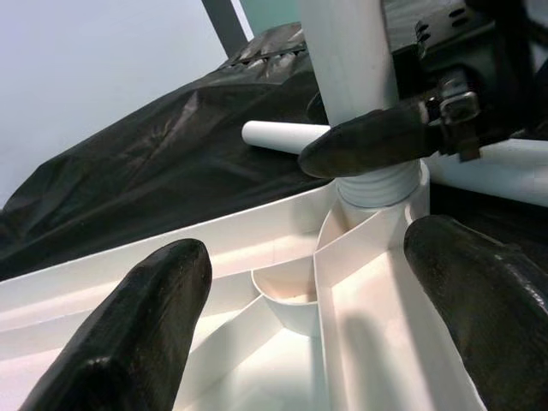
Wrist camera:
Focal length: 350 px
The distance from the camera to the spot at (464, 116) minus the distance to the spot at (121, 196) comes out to -24.6 centimetres.
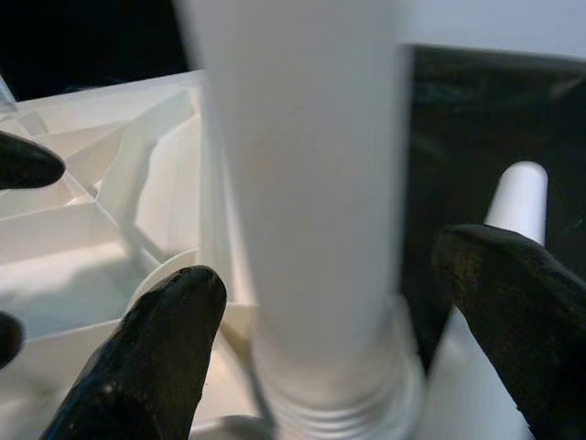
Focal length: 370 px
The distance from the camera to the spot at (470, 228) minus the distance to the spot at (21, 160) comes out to -6.0 centimetres.
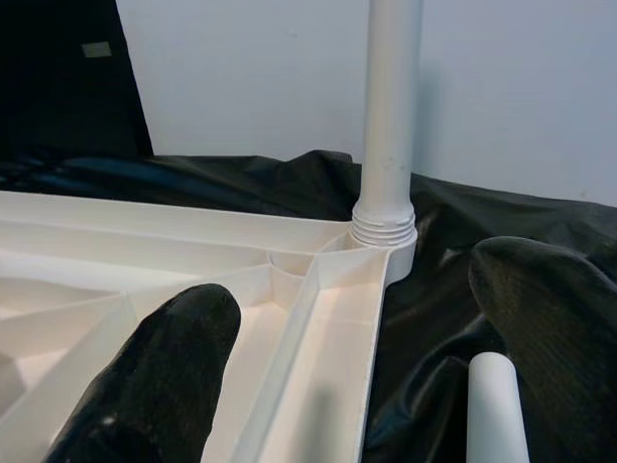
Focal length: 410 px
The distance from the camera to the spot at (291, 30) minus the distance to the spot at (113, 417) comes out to 46.4 centimetres.
